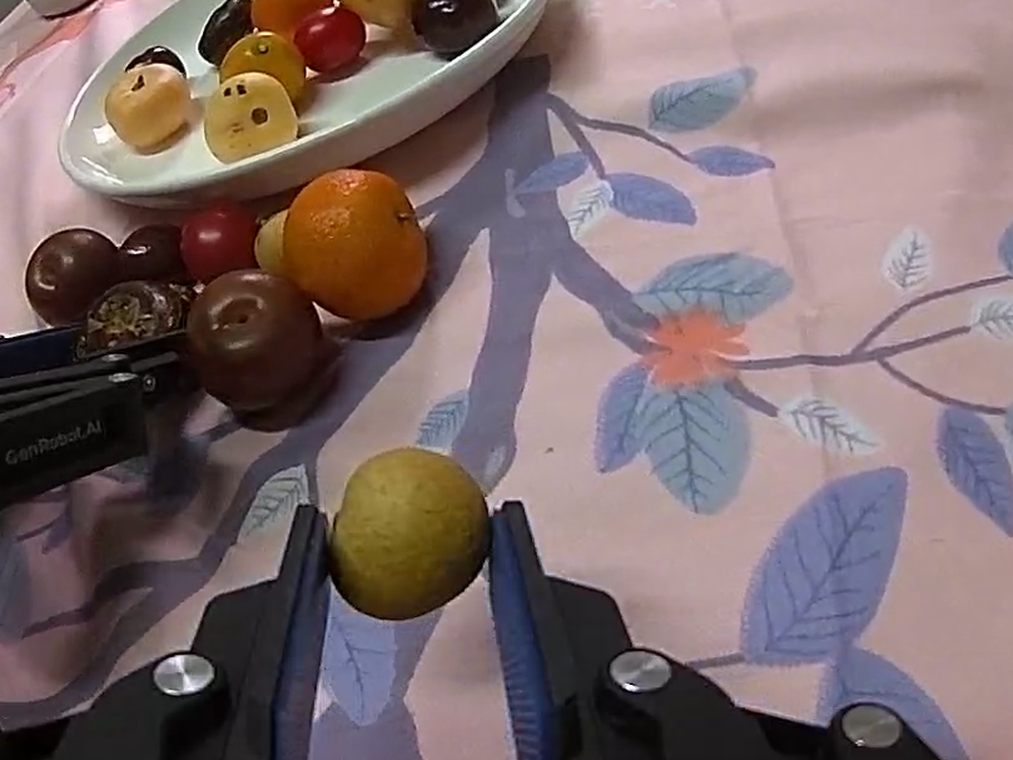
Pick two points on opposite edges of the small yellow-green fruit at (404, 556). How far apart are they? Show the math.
Actual size ≈ 2.7 cm
Edge pixels: (390, 621), (429, 450)
Size in pixels = √((429 − 390)² + (621 − 450)²) = 175 px
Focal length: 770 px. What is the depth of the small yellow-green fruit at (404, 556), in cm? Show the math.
Distance = focal length × actual size / size in pixels = 770 × 2.7 / 175 = 11.9 cm
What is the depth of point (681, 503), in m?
0.161
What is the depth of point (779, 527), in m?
0.147
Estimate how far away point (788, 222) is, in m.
0.200
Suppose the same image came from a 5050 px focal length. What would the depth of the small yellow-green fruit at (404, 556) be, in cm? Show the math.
Distance = focal length × actual size / size in pixels = 5050 × 2.7 / 175 = 77.9 cm
